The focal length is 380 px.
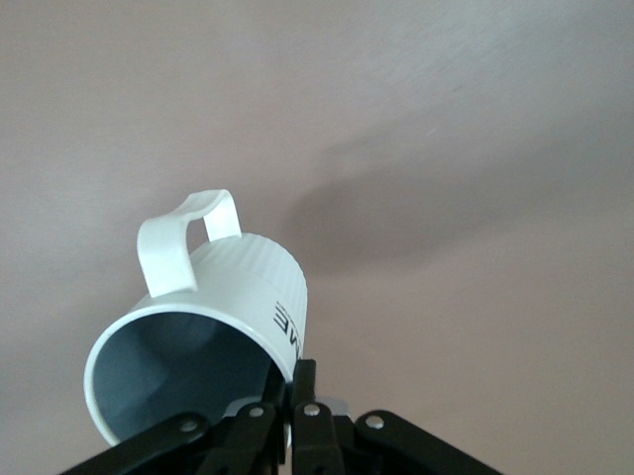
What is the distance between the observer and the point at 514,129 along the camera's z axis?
0.291m

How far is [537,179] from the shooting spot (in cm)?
30.1

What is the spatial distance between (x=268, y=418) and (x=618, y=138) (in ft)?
1.078

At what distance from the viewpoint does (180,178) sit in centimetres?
30.8

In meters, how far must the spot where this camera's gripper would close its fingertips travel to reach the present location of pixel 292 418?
0.049

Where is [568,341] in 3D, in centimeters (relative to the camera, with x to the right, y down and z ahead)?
(22.3, 9.2, 34.1)

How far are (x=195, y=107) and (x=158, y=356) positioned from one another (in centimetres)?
19.3

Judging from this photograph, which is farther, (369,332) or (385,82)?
(369,332)

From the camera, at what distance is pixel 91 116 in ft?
0.971

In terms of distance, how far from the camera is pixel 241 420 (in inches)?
4.45

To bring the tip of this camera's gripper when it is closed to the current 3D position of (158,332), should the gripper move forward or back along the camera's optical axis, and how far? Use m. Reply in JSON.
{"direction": "forward", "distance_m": 0.021}

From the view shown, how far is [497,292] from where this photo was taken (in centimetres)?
32.9

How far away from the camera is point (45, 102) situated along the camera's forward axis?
293mm

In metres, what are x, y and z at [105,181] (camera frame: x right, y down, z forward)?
(-0.174, -0.047, 0.310)

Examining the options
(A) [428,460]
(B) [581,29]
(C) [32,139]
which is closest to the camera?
(A) [428,460]

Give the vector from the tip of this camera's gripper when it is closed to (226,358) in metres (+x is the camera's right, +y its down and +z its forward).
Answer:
(-0.040, 0.006, 0.045)

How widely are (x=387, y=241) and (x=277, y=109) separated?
13.7 cm

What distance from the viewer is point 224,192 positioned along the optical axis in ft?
0.643

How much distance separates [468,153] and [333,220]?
4.62 inches

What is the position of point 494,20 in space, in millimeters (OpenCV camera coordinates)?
(125, -156, 270)

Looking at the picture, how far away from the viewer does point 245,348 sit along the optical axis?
21.7 cm

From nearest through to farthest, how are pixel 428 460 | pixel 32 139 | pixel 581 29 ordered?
1. pixel 428 460
2. pixel 581 29
3. pixel 32 139

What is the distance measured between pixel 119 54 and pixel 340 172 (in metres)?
0.187

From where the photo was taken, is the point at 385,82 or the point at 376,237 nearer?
the point at 385,82

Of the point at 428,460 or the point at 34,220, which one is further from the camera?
the point at 34,220

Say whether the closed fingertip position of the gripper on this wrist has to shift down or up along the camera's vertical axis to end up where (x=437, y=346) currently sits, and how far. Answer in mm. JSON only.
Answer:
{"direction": "down", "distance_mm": 38}

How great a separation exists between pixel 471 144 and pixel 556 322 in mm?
177
